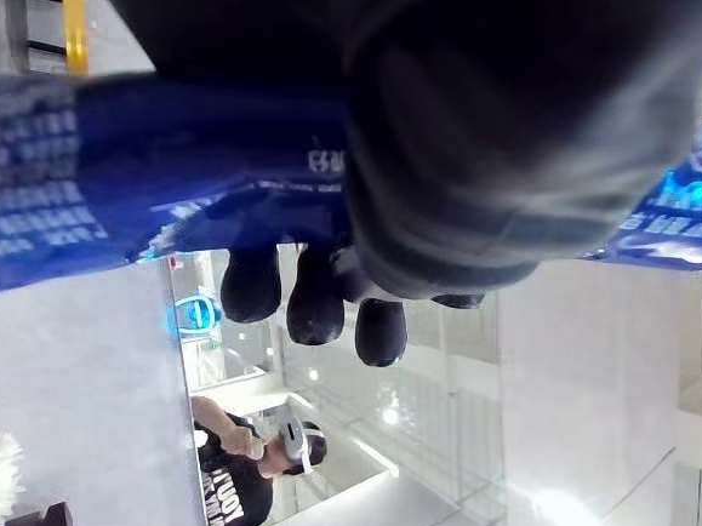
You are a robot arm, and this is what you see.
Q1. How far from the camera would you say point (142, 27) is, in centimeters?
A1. 6.2 centimeters

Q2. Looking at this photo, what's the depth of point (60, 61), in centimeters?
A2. 35.4 centimeters

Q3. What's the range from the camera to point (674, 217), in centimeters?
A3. 8.5 centimeters

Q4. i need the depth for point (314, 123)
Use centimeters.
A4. 7.2 centimeters

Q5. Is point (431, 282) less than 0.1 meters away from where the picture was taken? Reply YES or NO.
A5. YES

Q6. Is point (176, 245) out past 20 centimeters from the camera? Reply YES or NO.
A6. NO

